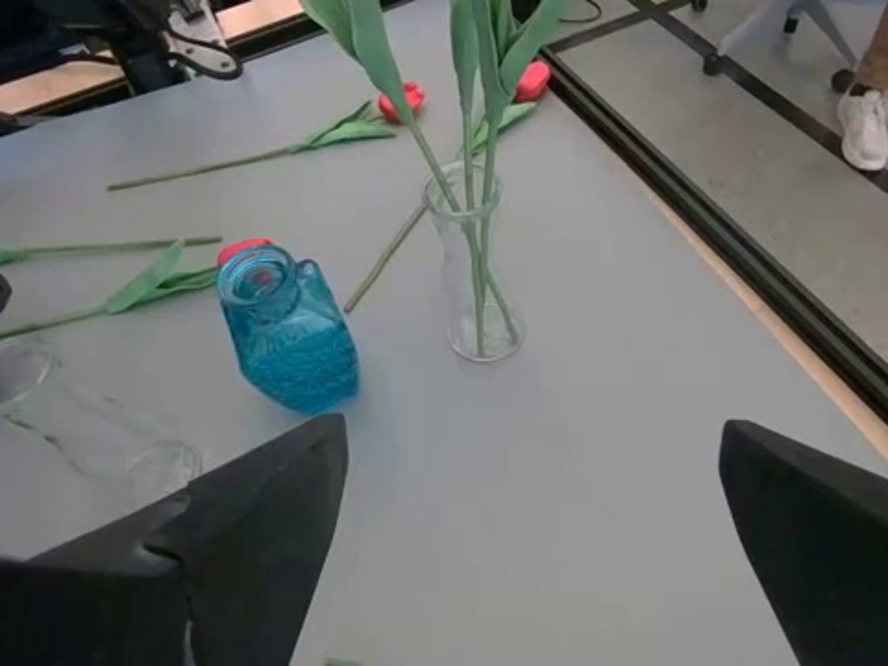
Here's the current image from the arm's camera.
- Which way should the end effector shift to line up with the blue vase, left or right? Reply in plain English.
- To reach the blue vase, the hand has to go left.
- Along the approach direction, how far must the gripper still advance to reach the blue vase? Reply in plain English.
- In the pointing direction, the distance still to close between the jaws and the blue vase is 22.7 cm.
